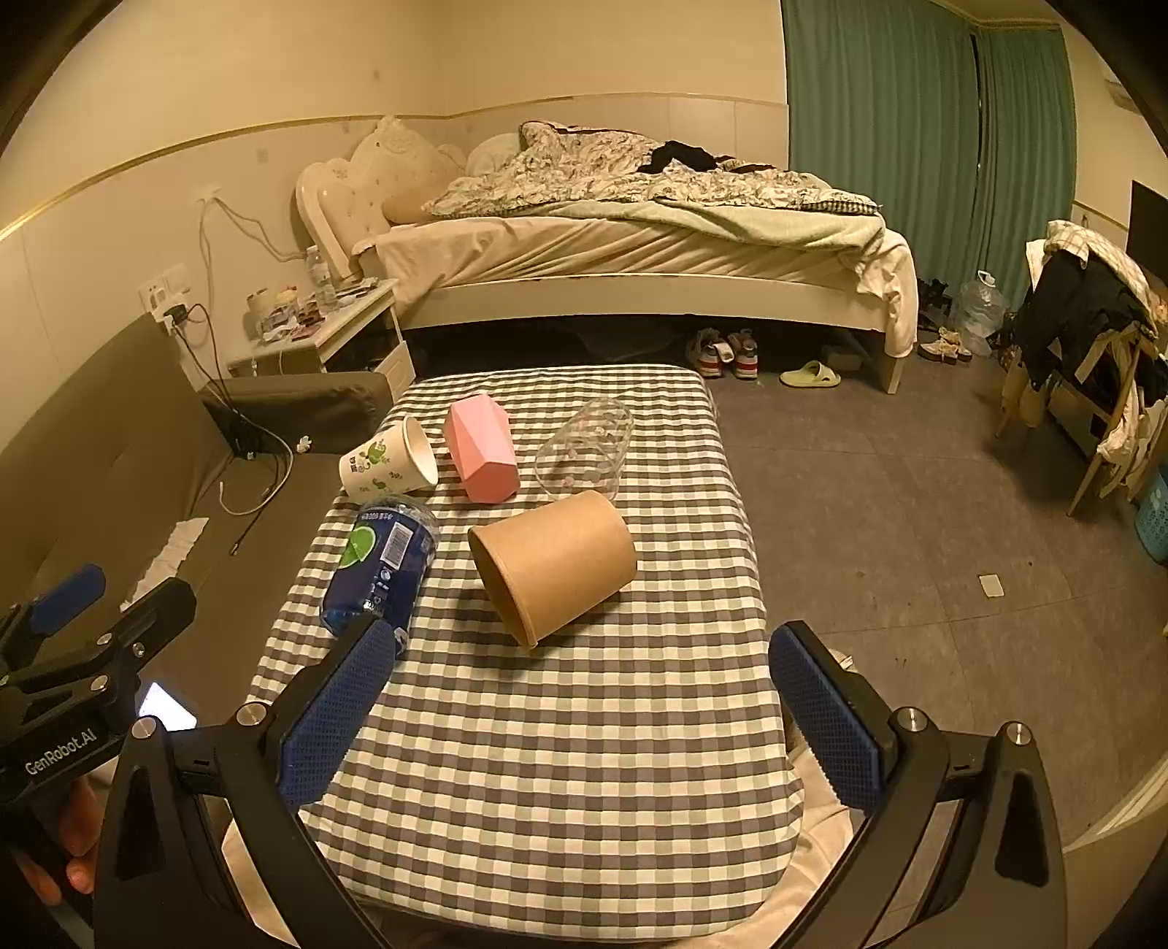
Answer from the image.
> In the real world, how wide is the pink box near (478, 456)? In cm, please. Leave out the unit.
5.7
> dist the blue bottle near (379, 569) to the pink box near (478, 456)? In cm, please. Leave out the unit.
13.6
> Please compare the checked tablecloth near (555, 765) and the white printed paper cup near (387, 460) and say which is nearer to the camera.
checked tablecloth
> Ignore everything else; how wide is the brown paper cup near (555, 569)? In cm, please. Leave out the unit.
7.4
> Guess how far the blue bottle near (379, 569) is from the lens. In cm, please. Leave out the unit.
28.1
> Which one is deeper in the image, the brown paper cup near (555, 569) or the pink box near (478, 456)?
pink box
